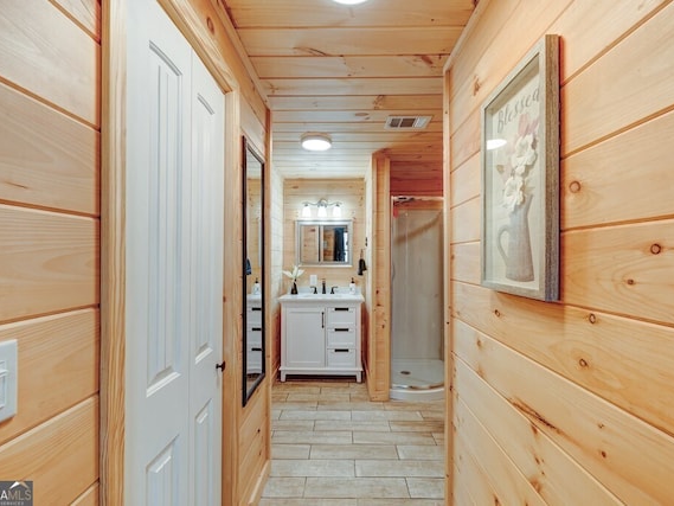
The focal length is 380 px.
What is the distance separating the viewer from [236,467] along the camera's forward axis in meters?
1.67

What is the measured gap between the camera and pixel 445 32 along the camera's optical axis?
1639 millimetres

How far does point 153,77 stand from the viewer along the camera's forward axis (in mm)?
1031

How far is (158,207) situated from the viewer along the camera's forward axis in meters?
1.07

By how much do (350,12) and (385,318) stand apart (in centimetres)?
262

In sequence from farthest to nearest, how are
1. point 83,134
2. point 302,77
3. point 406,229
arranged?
point 406,229 > point 302,77 > point 83,134

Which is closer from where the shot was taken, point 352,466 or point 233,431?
point 233,431

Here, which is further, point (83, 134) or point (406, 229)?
point (406, 229)

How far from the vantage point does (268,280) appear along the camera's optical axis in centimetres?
244

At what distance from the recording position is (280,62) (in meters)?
1.89

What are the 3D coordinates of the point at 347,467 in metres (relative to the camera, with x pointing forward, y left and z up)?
(2.44, -0.07, -1.39)

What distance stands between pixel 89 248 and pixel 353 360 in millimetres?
3603

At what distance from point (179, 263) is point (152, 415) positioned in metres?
0.45

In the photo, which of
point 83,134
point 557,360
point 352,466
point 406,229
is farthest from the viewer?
point 406,229

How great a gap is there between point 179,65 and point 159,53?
133 mm

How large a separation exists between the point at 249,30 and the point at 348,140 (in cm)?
158

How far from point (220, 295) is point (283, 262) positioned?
10.0 feet

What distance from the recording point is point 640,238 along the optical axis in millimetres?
656

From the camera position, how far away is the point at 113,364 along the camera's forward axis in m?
0.78

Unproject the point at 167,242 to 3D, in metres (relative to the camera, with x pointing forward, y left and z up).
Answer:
(1.13, 0.51, 0.03)

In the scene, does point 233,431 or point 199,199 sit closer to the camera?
point 199,199

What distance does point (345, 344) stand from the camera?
4.08 metres

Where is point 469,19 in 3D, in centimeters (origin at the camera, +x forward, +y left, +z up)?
(152, -54, 94)
